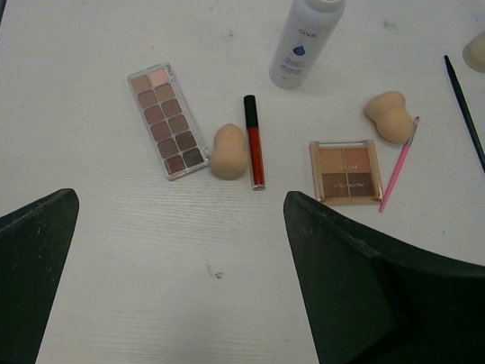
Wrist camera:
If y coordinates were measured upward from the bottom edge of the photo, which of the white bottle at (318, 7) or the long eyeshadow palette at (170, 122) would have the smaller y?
the long eyeshadow palette
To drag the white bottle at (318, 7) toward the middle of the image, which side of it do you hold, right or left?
left
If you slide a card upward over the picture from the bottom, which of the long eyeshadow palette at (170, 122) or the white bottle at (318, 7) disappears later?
the white bottle
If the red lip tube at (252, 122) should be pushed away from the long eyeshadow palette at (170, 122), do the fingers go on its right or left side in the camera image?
left
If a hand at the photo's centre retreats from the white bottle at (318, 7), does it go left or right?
left
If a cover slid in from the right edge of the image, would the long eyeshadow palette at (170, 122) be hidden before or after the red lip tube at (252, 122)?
after
